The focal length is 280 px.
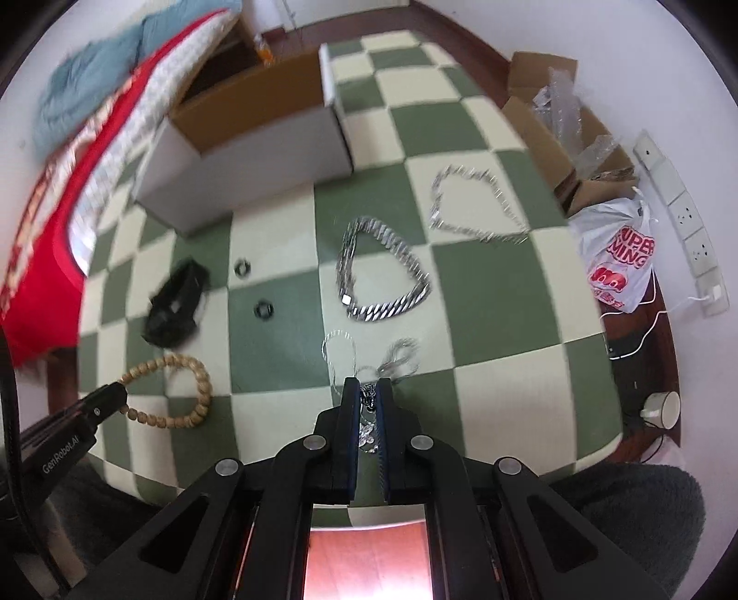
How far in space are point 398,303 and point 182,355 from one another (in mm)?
182

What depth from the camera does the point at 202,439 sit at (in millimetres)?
184

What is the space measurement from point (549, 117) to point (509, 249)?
765 mm

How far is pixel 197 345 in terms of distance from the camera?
0.669ft

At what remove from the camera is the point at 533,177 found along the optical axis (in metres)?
0.19

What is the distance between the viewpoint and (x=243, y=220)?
0.23 meters

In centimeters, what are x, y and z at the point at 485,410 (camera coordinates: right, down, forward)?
(7.4, 6.0, 15.8)

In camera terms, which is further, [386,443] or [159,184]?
[159,184]

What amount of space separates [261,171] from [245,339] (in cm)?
13.3

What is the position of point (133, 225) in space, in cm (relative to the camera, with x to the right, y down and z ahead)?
(-31.2, -11.8, 27.0)

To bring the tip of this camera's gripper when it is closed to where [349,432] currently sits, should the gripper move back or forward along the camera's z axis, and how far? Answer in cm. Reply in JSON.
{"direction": "back", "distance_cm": 4.6}

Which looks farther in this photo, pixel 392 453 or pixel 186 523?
pixel 392 453

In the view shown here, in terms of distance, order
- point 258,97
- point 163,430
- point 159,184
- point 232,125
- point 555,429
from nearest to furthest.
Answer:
point 555,429 → point 159,184 → point 163,430 → point 258,97 → point 232,125

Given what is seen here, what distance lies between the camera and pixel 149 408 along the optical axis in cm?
19.9

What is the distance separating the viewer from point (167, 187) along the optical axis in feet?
0.57

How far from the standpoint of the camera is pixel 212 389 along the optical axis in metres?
0.19

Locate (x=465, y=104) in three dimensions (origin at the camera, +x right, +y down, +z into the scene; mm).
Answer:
(102, -216, 222)

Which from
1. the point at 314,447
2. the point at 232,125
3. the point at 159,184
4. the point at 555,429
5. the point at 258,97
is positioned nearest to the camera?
the point at 314,447

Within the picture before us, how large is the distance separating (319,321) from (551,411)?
0.17m

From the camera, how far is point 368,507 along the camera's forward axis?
152 mm

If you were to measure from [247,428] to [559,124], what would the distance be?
3.099ft

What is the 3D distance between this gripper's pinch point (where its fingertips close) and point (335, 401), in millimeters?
55

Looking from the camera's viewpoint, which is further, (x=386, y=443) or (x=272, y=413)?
(x=272, y=413)

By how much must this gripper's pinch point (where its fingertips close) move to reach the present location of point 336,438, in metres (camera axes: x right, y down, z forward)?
(-0.010, 0.002, -0.048)

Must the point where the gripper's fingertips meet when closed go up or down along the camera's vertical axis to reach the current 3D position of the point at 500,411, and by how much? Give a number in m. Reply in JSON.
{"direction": "down", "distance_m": 0.024}

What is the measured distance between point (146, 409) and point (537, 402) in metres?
0.33

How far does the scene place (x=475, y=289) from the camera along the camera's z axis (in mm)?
178
